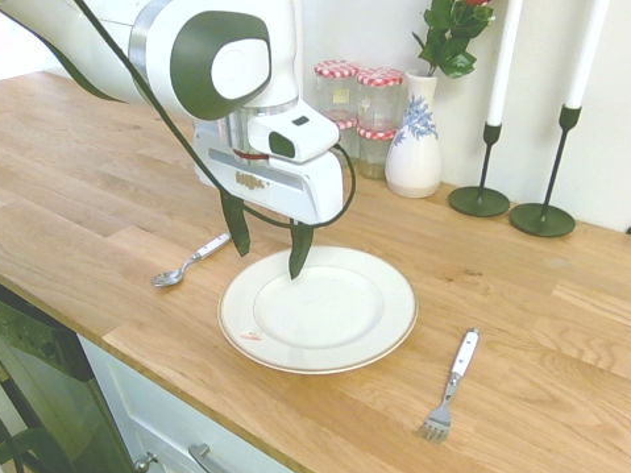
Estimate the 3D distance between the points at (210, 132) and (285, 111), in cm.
11.3
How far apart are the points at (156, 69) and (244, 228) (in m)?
0.274
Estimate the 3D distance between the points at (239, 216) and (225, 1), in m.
0.269
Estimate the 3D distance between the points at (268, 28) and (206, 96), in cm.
8.8
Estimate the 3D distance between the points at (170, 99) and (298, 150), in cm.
12.8
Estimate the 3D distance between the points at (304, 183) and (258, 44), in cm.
14.4
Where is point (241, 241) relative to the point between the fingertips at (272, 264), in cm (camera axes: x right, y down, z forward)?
-3.9, -2.9, -0.4
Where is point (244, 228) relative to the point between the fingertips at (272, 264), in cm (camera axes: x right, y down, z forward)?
-3.4, -4.5, -0.9
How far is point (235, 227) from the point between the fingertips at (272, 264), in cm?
6.6
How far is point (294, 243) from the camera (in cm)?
60.9
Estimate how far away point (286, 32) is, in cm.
48.1
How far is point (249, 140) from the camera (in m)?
0.522
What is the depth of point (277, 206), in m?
0.582
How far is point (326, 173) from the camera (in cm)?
53.1
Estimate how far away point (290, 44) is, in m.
0.491
